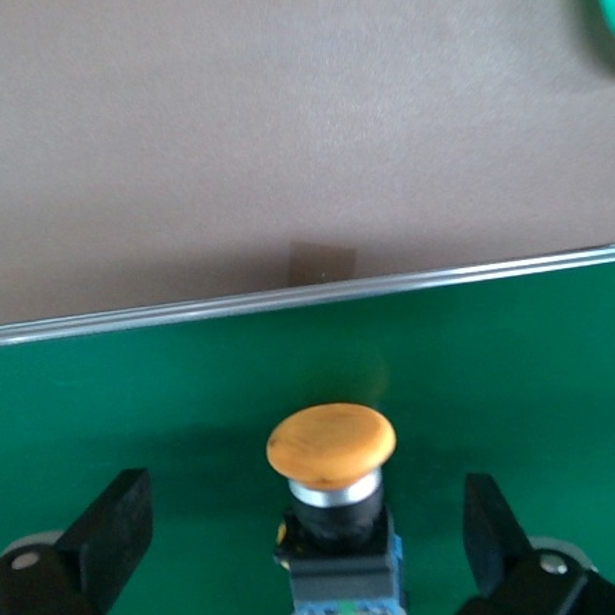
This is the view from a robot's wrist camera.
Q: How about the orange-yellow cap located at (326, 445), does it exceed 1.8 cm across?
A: yep
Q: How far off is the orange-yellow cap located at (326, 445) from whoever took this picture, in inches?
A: 6.2
